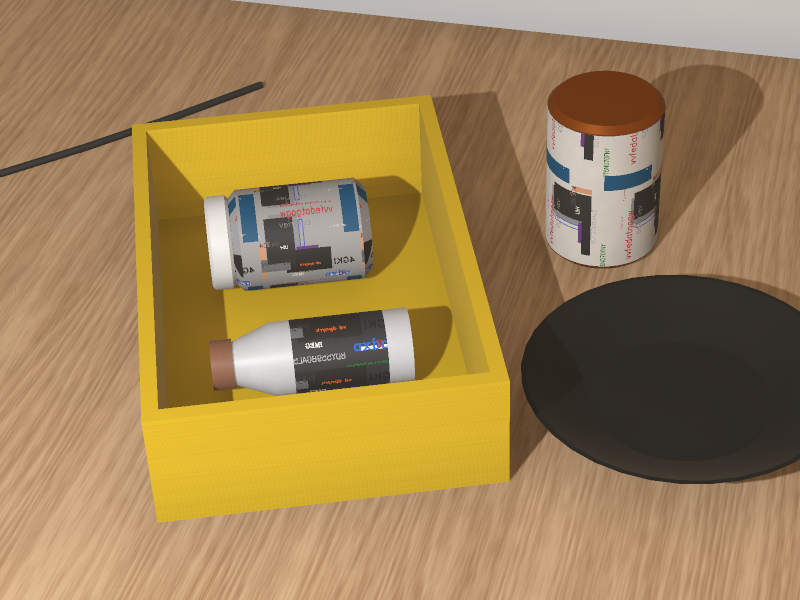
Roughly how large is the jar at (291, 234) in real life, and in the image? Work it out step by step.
True span: about 10.2 cm
Edges: (208, 243), (370, 226)
Apparent span = sqrt((370 - 208)^2 + (243 - 226)^2) = 163 px
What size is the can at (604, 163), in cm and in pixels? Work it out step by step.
True span: about 12.7 cm
Edges: (602, 268), (606, 71)
Apparent span = sqrt((606 - 602)^2 + (268 - 71)^2) = 197 px
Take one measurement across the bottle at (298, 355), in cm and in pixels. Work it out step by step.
True span: about 11.9 cm
Edges: (211, 365), (412, 343)
Apparent span = sqrt((412 - 211)^2 + (365 - 343)^2) = 202 px
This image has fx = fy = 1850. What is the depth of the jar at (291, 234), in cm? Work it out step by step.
Depth = focal length * true span / apparent span = 1850 * 10.2 / 163 = 115.8 cm
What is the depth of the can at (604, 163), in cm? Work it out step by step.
Depth = focal length * true span / apparent span = 1850 * 12.7 / 197 = 119.3 cm
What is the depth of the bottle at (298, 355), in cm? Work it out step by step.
Depth = focal length * true span / apparent span = 1850 * 11.9 / 202 = 109.0 cm
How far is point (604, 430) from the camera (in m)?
1.080
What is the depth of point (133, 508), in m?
1.048
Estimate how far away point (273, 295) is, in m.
1.194
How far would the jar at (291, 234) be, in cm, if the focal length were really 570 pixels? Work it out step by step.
Depth = focal length * true span / apparent span = 570 * 10.2 / 163 = 35.7 cm
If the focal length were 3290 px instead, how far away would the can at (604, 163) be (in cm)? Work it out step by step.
Depth = focal length * true span / apparent span = 3290 * 12.7 / 197 = 212.1 cm
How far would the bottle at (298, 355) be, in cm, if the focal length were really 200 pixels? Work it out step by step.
Depth = focal length * true span / apparent span = 200 * 11.9 / 202 = 11.8 cm
